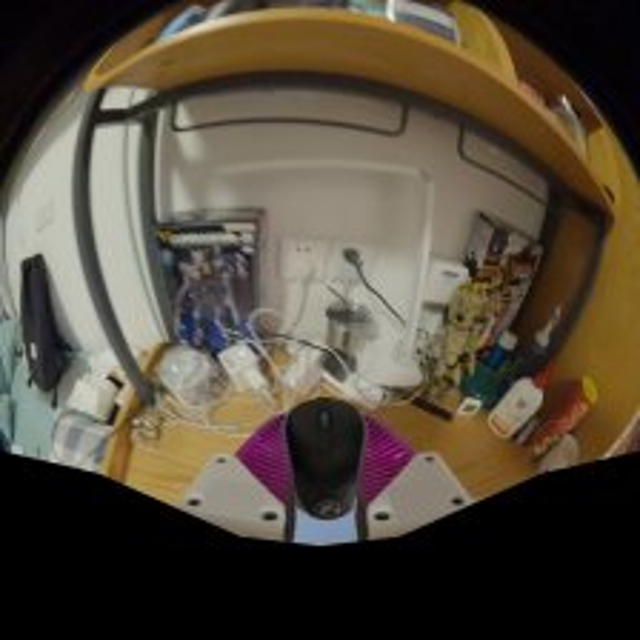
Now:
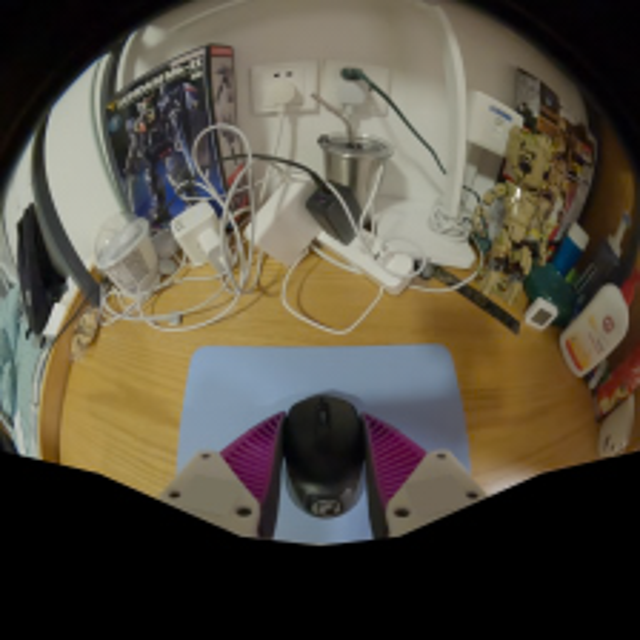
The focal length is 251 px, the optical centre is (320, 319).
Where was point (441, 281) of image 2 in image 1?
[399, 397]
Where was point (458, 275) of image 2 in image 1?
[411, 391]
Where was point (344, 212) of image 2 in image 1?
[343, 368]
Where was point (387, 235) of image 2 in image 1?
[365, 371]
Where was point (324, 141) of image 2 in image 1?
[329, 313]
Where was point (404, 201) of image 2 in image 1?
[375, 339]
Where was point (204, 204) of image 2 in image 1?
[243, 345]
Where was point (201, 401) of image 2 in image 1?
hidden
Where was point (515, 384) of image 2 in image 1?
[449, 452]
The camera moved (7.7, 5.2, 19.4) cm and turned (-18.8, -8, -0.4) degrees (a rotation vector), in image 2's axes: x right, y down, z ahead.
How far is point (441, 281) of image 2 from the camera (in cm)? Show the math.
Match in image 1: (399, 397)
Lens distortion: too large to triangulate
Depth by eye ~ 29.0 cm
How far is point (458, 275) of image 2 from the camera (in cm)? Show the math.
Match in image 1: (411, 391)
Lens distortion: too large to triangulate
Depth by eye ~ 29.5 cm
